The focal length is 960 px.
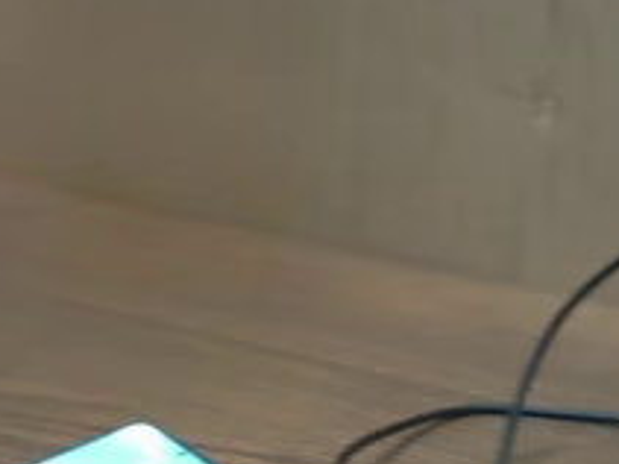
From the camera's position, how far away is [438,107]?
0.645 meters

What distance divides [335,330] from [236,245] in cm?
15.1

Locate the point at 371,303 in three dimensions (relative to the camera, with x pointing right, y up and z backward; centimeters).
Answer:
(4.1, -4.7, -61.4)

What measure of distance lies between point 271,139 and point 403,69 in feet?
0.387

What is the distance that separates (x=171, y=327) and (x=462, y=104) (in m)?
0.239

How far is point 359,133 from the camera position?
0.677 m

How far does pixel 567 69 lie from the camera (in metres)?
0.597

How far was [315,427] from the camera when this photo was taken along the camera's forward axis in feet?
1.564

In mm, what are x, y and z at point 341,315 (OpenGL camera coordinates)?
(22, -53, -595)

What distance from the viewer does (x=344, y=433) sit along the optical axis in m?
0.471

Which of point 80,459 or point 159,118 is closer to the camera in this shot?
point 80,459

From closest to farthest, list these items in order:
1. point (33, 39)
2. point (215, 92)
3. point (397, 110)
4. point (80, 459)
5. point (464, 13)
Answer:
point (80, 459)
point (464, 13)
point (397, 110)
point (215, 92)
point (33, 39)

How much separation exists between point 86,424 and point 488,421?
202 mm

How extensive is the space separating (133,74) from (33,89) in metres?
0.099

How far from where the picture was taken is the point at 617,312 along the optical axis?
1.988 feet

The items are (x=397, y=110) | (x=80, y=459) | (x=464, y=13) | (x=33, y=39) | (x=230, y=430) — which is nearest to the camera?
(x=80, y=459)

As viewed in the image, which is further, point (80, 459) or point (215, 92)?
point (215, 92)

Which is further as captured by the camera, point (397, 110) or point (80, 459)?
point (397, 110)

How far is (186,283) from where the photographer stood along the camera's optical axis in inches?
25.15

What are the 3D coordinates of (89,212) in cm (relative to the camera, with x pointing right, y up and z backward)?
(-16.6, 1.3, -76.1)

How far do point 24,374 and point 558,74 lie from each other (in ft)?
1.197

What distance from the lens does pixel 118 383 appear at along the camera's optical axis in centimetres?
51.7

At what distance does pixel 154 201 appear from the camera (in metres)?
0.778
